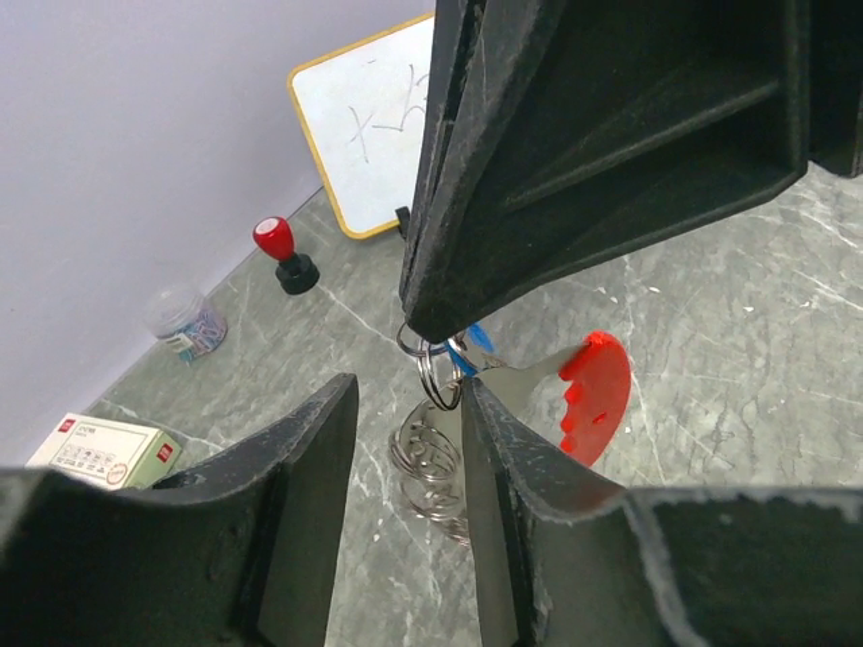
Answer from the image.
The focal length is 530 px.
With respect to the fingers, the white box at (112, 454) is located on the left.
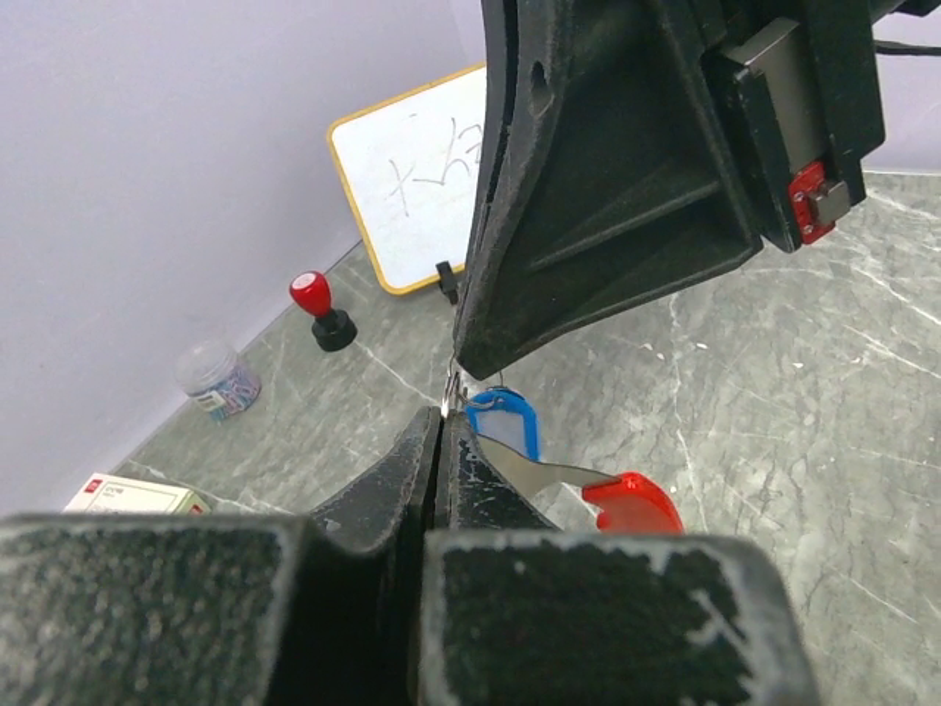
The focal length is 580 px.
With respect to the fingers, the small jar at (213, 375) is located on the left.
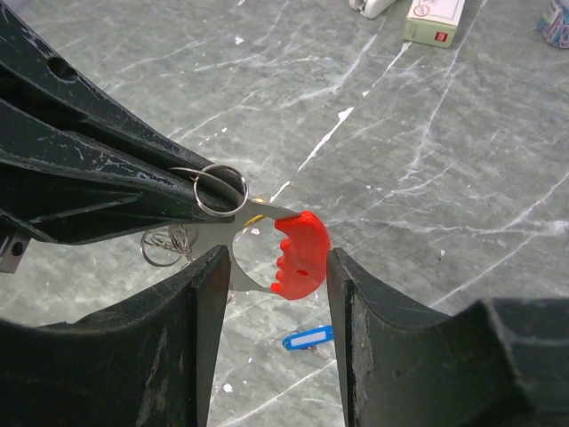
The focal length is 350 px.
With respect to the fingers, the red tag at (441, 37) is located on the right.
